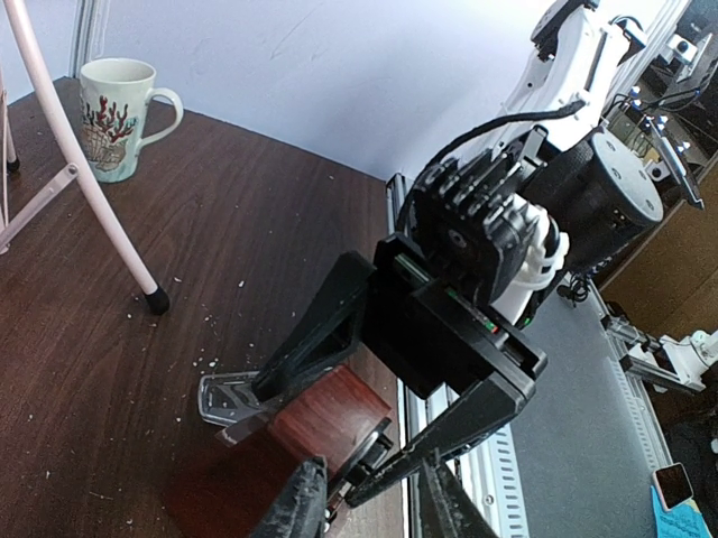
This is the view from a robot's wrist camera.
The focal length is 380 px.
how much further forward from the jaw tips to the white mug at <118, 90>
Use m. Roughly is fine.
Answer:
0.30 m or so.
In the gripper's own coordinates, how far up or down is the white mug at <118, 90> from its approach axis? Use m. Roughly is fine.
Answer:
Go 0.14 m up.
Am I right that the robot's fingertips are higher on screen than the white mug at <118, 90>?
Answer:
No.
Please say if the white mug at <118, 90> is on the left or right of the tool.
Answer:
Left, that's it.
